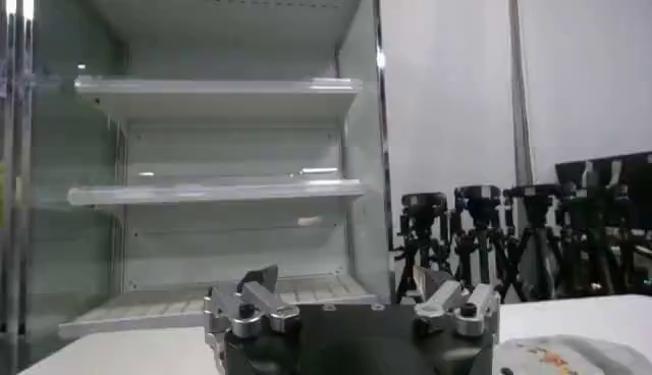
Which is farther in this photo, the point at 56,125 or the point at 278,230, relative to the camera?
the point at 278,230

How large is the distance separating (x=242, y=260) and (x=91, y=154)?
0.663 metres

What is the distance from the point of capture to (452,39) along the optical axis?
1.879 meters

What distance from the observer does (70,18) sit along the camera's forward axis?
3.493 feet

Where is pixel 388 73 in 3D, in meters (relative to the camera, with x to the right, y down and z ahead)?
(0.328, -0.627, 1.785)

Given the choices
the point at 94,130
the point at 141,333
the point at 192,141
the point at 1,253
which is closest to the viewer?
the point at 141,333

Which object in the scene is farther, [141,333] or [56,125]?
[56,125]

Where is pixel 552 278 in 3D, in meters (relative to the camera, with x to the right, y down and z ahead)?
(0.865, 0.333, 1.278)

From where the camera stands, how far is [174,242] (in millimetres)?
1325

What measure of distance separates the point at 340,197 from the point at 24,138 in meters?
1.035

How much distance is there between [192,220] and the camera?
1.343 metres

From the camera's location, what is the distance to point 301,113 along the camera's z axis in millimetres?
1397

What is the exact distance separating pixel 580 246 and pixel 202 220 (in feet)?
5.091

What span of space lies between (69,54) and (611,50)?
9.080 feet

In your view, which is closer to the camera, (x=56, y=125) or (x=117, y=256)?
(x=56, y=125)

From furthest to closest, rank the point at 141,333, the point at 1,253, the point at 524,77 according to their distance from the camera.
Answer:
the point at 524,77
the point at 1,253
the point at 141,333

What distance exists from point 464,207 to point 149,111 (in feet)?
4.132

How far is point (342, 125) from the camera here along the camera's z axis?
1.485 meters

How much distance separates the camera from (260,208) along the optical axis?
1.395 m

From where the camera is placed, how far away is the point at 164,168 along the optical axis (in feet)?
4.503

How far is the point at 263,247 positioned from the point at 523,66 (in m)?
1.784

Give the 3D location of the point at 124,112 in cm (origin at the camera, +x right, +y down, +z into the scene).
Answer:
(-76.6, -30.0, 126.5)

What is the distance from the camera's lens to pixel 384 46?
1.794m
